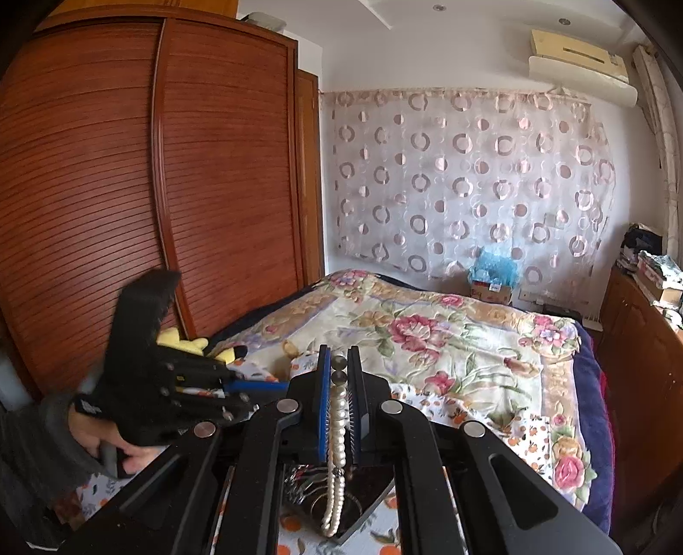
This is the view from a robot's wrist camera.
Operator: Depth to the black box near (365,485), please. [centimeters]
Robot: 25.3 cm.
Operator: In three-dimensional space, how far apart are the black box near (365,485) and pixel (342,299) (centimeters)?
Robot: 106.9 cm.
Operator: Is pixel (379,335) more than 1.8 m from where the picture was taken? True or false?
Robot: False.
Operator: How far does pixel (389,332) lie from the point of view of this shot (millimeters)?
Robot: 1086 mm.
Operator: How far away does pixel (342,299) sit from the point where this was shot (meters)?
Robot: 1.311 m.
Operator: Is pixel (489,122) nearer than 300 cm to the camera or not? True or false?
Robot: True.
